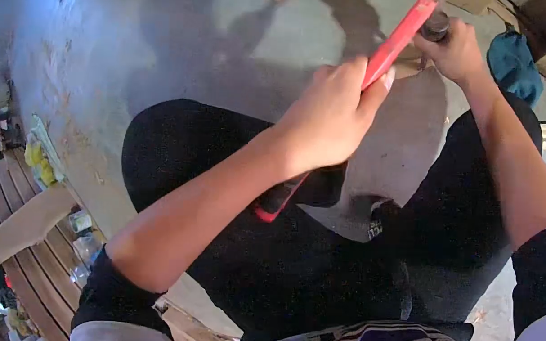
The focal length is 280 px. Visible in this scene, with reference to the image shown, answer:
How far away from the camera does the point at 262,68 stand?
2.287ft

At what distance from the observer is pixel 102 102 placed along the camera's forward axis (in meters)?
1.010

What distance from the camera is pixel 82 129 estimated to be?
1.133 m

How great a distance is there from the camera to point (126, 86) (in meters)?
0.918

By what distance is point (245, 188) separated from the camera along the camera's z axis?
9.51 inches

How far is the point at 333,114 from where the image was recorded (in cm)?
21.5

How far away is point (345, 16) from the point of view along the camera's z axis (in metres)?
0.590

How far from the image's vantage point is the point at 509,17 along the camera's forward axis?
0.400 meters

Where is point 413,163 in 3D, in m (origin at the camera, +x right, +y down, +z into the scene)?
(0.321, -0.015, 0.579)

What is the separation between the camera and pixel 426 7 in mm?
196
